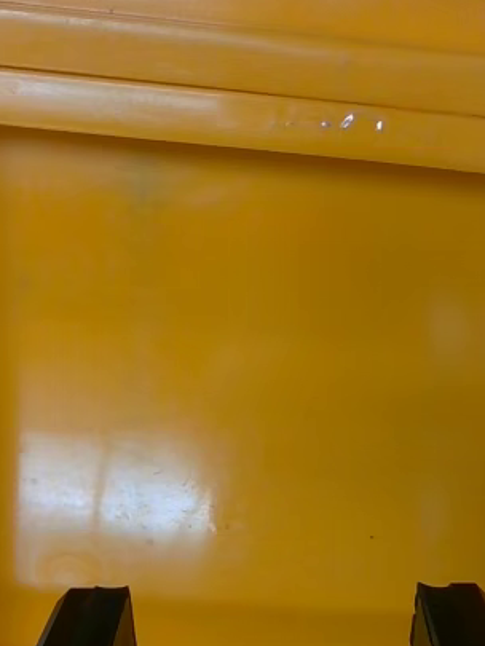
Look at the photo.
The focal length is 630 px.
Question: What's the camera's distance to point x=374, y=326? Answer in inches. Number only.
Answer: 10.3

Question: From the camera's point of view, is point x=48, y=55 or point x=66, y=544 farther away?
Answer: point x=66, y=544

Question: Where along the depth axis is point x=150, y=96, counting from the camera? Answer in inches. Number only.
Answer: 6.8

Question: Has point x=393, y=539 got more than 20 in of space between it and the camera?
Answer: No

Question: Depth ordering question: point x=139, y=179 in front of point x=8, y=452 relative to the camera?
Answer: Yes

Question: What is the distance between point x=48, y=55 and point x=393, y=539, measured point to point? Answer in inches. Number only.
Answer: 10.0

